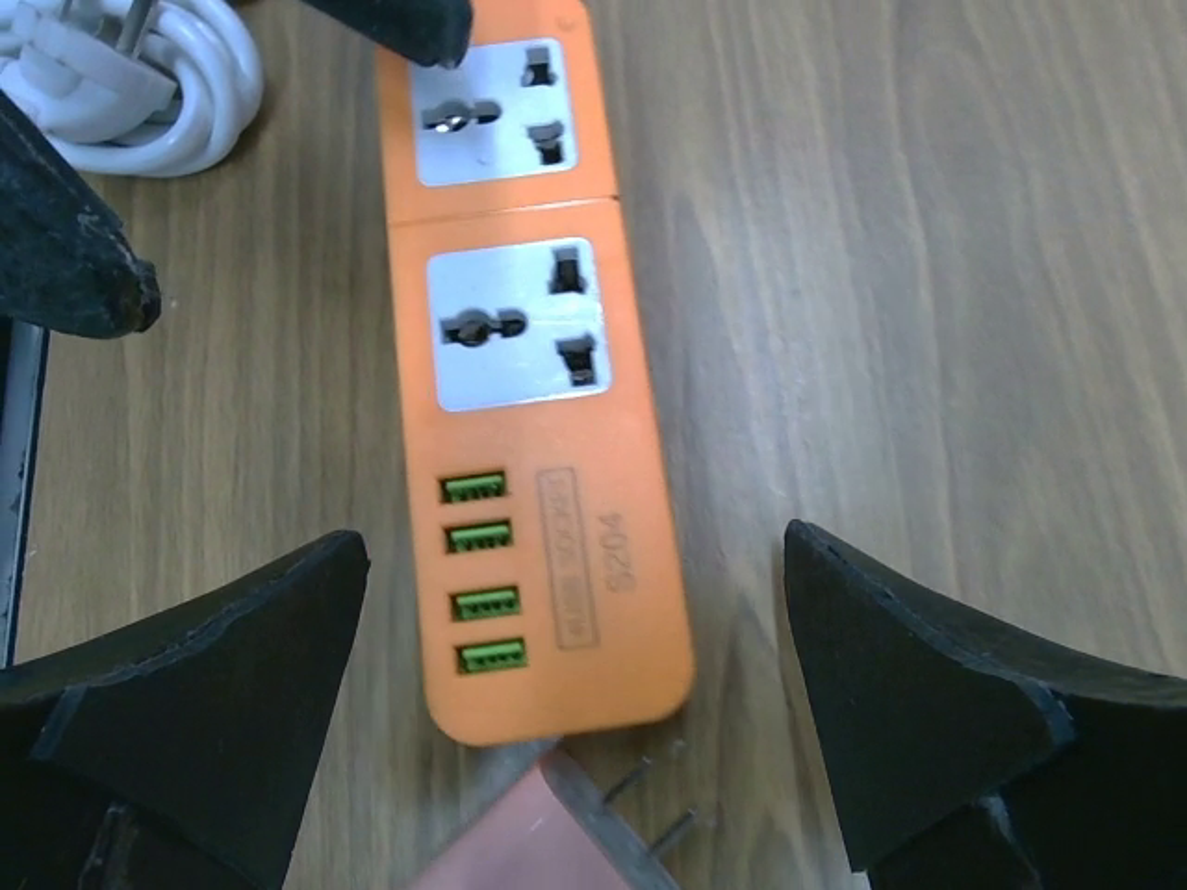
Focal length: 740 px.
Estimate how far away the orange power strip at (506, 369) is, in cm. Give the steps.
Physical size ≈ 4.8 cm
Opposite edges: (400, 383), (645, 352)
Size in the image = √((645 - 400)² + (383 - 352)²) = 247 px
Distance from the camera = focal length · physical size / size in the image = 740 · 4.8 / 247 = 14.4 cm
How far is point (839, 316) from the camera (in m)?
0.17
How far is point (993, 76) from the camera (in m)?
0.17
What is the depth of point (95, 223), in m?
0.07
